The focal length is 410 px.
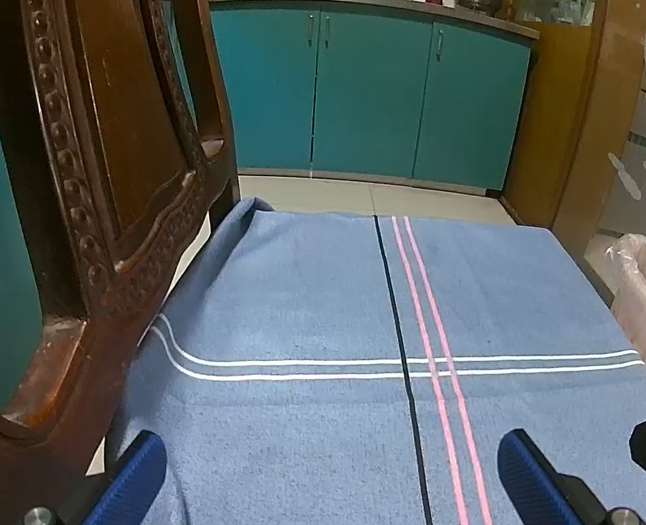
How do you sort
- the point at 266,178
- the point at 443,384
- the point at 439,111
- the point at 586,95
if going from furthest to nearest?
the point at 266,178 → the point at 439,111 → the point at 586,95 → the point at 443,384

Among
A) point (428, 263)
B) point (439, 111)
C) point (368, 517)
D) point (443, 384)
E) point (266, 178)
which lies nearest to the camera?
point (368, 517)

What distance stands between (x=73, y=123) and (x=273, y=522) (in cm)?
21.8

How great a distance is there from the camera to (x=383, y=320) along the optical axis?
31.8cm

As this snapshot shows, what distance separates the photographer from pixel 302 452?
0.215 m

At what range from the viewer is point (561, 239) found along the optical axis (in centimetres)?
122.4

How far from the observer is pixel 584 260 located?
1078 millimetres

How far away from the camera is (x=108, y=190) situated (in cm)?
18.8

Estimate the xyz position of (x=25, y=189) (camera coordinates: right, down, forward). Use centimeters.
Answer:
(-12.8, -3.7, 14.1)

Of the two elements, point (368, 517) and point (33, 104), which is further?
point (368, 517)

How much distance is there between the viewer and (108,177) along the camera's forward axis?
0.188m

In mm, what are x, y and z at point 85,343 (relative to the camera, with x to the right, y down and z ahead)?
(-104, 32, 153)

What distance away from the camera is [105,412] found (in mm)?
156

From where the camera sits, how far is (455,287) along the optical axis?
0.358 meters

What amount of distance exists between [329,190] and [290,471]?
1.462m

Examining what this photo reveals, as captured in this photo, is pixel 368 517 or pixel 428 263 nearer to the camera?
pixel 368 517

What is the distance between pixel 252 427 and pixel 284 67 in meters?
1.485

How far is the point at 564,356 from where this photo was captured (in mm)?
285

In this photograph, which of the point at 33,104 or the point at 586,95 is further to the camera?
the point at 586,95

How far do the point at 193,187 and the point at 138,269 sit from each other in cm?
11.2

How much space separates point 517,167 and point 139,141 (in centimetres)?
165.8

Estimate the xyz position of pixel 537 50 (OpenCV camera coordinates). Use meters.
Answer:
(0.852, -0.897, 1.332)

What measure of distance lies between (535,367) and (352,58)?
1.426m
